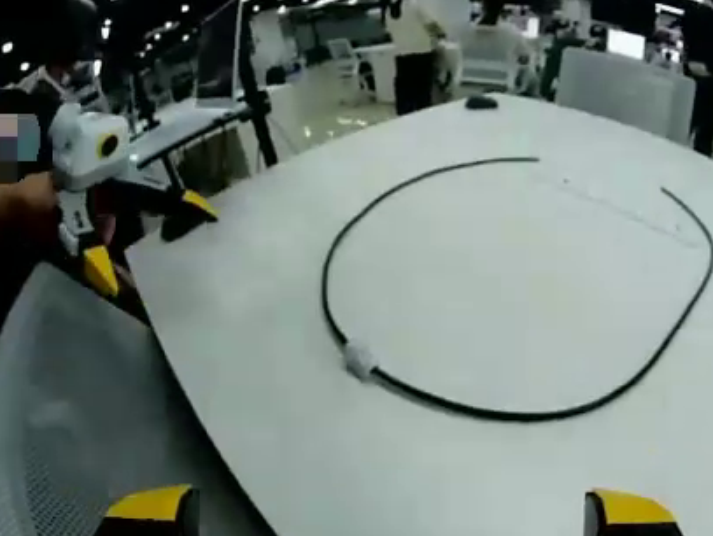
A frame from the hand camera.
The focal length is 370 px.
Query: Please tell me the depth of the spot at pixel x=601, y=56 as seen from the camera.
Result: 83.4 centimetres
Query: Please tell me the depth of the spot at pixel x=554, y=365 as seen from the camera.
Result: 25.2 centimetres
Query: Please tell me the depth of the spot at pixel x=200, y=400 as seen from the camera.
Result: 30.4 centimetres
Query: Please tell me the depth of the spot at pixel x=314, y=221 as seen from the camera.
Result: 50.2 centimetres
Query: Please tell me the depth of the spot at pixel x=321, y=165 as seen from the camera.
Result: 66.4 centimetres
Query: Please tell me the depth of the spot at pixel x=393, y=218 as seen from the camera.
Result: 46.5 centimetres
